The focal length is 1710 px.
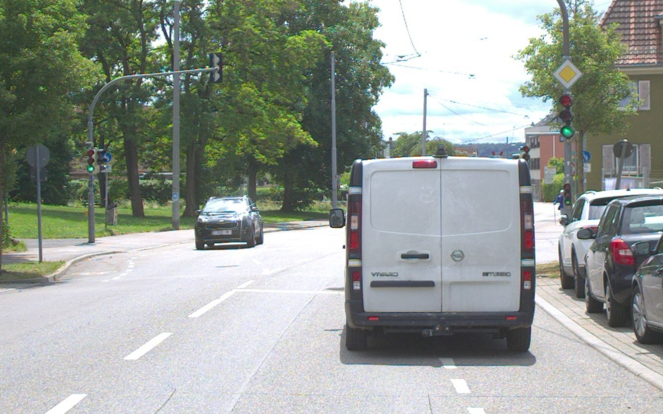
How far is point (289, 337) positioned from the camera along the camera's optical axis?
1859 cm

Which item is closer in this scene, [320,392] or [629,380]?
[320,392]

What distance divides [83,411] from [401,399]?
8.52 feet

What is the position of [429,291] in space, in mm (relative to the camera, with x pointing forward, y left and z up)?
(16113, -922, -793)

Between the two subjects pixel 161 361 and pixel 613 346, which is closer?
pixel 161 361

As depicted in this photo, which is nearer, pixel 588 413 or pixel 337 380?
pixel 588 413

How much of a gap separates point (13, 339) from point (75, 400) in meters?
6.21

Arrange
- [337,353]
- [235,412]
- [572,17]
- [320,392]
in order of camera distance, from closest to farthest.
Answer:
[235,412] < [320,392] < [337,353] < [572,17]

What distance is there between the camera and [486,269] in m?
16.1

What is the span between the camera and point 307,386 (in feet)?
45.7

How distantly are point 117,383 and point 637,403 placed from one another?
416 centimetres

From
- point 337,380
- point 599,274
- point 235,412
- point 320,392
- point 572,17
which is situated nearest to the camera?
point 235,412

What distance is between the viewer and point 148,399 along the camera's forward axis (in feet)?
42.1

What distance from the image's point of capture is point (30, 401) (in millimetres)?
12646

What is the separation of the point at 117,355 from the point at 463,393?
4.15 meters

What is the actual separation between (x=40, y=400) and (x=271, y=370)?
2.88 metres

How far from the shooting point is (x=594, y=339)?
1862 centimetres

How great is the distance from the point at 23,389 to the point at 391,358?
445 cm

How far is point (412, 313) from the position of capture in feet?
53.0

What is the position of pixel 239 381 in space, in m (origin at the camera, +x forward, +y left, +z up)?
(14.15, 0.76, -1.44)

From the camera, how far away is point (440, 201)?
53.1ft

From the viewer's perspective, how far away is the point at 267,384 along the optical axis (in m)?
13.9

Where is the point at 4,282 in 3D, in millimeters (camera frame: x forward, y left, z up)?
(31292, 6011, -1367)
